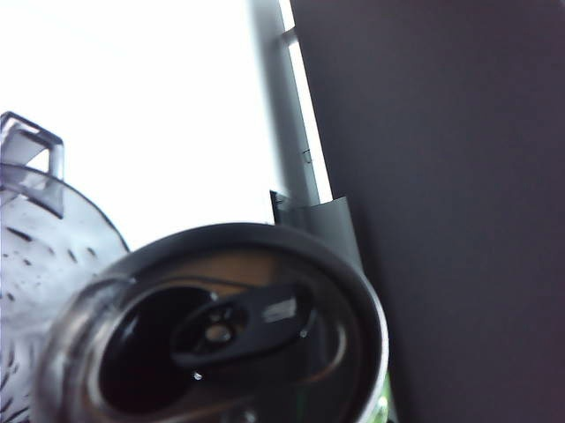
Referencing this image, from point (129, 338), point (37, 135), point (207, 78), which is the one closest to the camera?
point (129, 338)

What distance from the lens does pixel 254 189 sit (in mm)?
410

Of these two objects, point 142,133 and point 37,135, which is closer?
point 37,135

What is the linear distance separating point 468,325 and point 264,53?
42.1 centimetres

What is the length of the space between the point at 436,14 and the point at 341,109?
16.3cm

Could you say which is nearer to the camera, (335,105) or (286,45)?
(335,105)

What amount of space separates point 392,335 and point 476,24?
37.7cm

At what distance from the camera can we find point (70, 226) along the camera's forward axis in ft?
0.399

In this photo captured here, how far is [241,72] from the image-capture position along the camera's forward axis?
0.471 meters

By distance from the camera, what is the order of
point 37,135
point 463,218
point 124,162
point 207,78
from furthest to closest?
point 463,218 → point 207,78 → point 124,162 → point 37,135

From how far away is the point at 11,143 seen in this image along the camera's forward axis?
121 millimetres

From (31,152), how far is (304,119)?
1.612 ft

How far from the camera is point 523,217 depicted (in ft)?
1.348

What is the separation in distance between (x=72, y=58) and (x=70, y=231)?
0.187 meters

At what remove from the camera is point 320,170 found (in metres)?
0.551

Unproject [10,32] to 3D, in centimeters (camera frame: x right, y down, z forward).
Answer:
(-15.7, -10.1, 22.6)

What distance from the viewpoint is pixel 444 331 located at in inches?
16.53

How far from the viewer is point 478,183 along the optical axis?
0.438m

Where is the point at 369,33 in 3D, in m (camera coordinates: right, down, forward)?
(0.112, -0.242, 0.550)

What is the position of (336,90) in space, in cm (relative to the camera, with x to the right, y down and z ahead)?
(6.8, -16.6, 55.6)

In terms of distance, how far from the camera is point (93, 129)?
0.838 feet

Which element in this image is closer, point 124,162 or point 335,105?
point 124,162

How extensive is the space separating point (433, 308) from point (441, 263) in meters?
0.049
